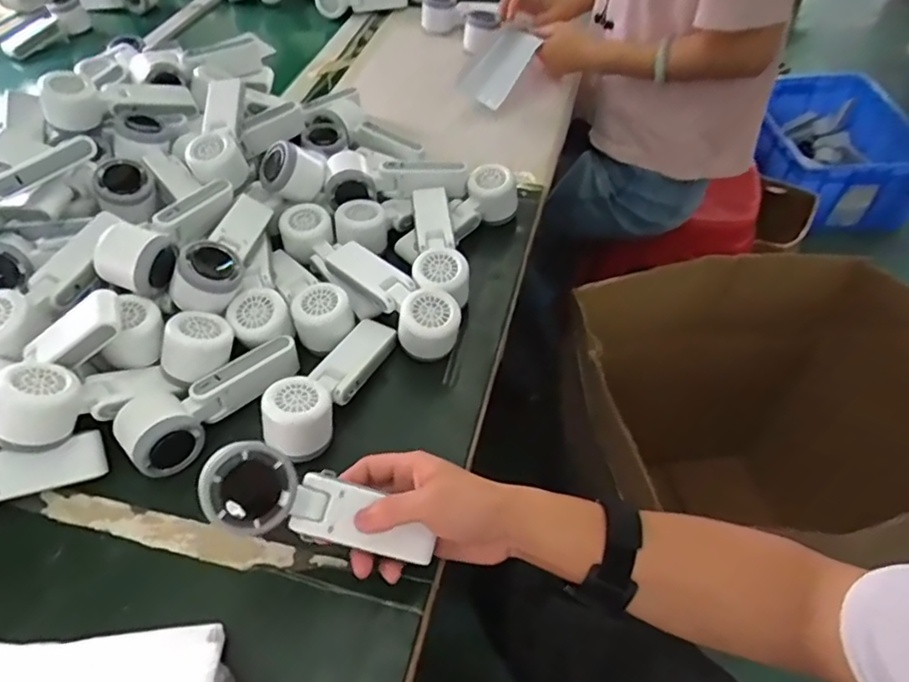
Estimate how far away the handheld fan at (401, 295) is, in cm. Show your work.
Opposite edges: (335, 248), (453, 347)
Physical size ≈ 15.9 cm
Size in pixels = sqrt((453 - 335)^2 + (347 - 248)^2) = 154 px
Focal length ≈ 600 px
Depth = focal length * physical size / size in pixels = 600 * 15.9 / 154 = 61.9 cm
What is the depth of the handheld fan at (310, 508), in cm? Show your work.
Opposite edges: (198, 495), (436, 536)
Physical size ≈ 16.4 cm
Size in pixels = sqrt((436 - 198)^2 + (536 - 495)^2) = 242 px
Depth = focal length * physical size / size in pixels = 600 * 16.4 / 242 = 40.7 cm
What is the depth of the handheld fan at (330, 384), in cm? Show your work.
Opposite edges: (371, 319), (282, 452)
Physical size ≈ 14.6 cm
Size in pixels = sqrt((371 - 282)^2 + (452 - 319)^2) = 160 px
Depth = focal length * physical size / size in pixels = 600 * 14.6 / 160 = 54.8 cm
